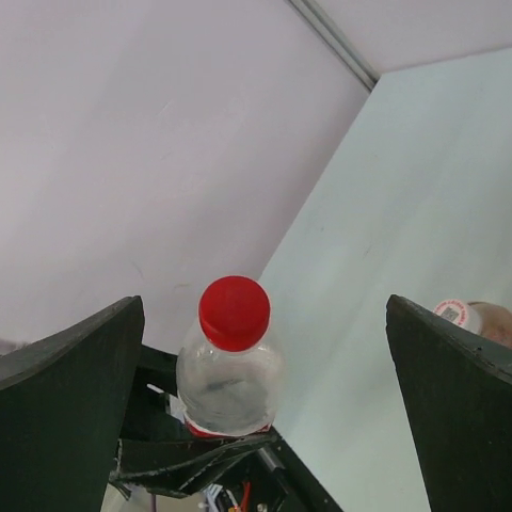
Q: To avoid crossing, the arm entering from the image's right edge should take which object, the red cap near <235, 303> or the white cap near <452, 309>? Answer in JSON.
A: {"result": "the white cap"}
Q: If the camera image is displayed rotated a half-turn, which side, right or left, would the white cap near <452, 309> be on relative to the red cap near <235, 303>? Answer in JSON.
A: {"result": "left"}
